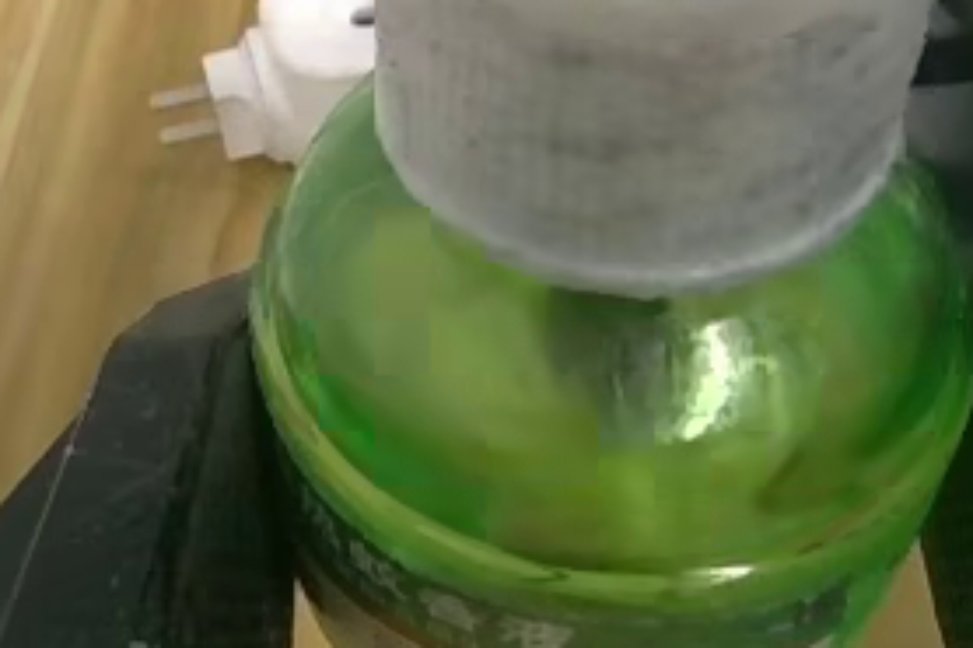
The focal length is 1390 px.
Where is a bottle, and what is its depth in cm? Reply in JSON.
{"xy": [607, 530], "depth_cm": 6.7}
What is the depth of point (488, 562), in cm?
6.8
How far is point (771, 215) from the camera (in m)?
0.060
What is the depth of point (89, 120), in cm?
41.2
